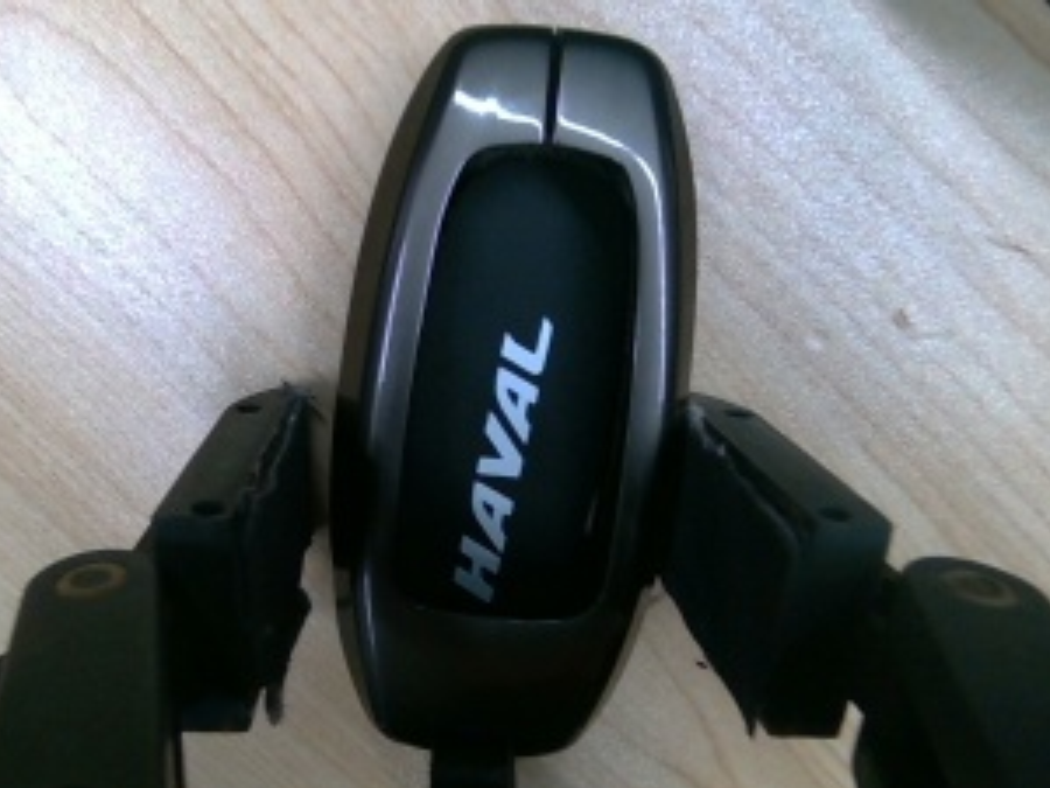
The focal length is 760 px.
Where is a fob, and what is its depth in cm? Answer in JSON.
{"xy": [519, 316], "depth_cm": 7.7}
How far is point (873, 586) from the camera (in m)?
0.064
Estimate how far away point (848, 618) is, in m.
0.065
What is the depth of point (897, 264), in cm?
9.9
